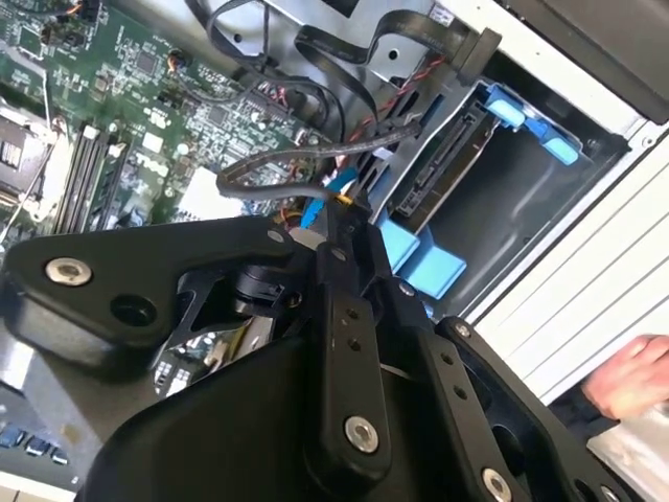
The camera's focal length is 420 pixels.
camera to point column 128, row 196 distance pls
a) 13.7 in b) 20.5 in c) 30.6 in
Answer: a
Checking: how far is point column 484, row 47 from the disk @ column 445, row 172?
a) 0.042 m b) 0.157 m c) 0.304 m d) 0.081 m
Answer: d
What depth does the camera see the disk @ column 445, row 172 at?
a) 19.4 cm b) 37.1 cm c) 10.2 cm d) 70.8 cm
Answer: a
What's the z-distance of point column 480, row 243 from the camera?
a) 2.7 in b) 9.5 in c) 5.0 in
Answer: b
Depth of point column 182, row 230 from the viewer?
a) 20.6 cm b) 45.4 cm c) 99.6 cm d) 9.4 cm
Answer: d
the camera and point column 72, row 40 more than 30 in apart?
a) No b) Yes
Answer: a
